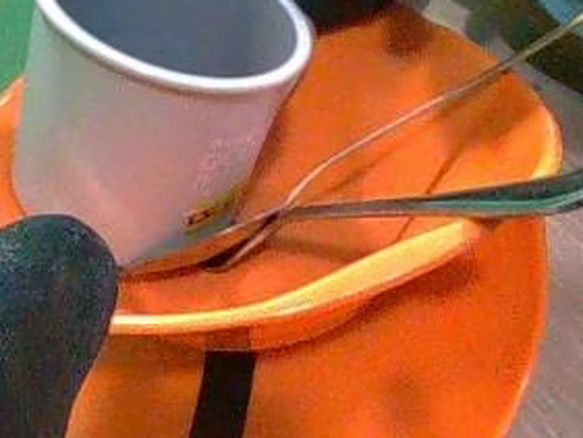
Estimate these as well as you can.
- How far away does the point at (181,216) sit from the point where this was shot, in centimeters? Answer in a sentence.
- The depth of the point at (181,216) is 24.8 centimeters.
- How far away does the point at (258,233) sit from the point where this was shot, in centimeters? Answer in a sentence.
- The depth of the point at (258,233) is 28.1 centimeters.
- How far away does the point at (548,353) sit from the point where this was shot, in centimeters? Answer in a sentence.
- The depth of the point at (548,353) is 25.0 centimeters.
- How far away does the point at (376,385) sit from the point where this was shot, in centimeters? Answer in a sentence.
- The depth of the point at (376,385) is 24.8 centimeters.
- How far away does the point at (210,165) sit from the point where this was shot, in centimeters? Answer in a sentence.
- The depth of the point at (210,165) is 23.7 centimeters.
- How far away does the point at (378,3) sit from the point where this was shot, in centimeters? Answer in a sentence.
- The depth of the point at (378,3) is 29.7 centimeters.
